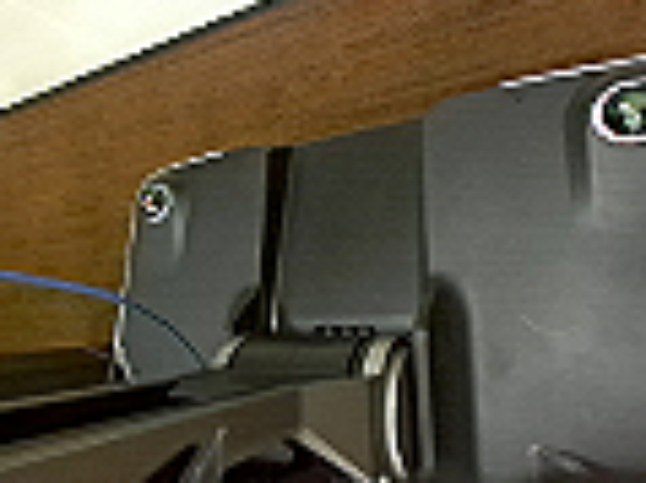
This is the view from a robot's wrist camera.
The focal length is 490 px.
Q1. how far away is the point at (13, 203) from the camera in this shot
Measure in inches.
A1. ~48 in

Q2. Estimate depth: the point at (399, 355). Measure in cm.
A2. ~39 cm

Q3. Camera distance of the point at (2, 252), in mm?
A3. ~1220 mm

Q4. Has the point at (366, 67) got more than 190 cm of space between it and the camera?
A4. No

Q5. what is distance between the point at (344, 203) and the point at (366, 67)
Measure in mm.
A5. ~347 mm

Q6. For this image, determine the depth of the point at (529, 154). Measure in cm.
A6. ~45 cm

